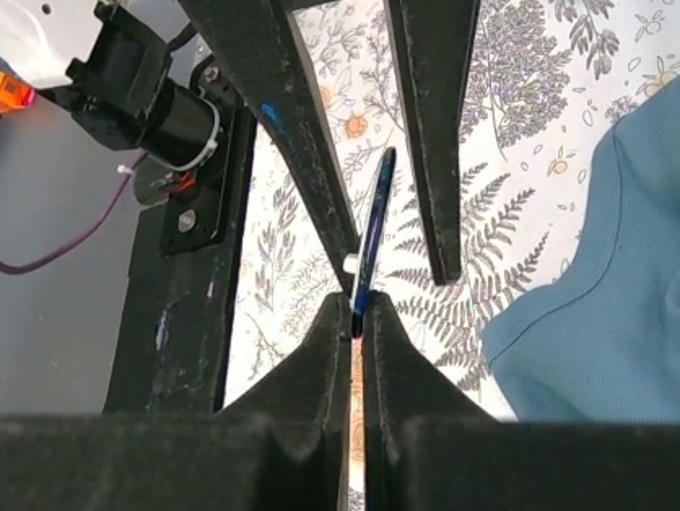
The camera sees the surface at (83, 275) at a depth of 0.607 m.
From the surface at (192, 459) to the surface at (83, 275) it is 0.619 m.
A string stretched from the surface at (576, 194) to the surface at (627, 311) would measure 0.079 m.
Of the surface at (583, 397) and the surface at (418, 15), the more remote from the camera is the surface at (583, 397).
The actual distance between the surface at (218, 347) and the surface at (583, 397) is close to 0.270 m.
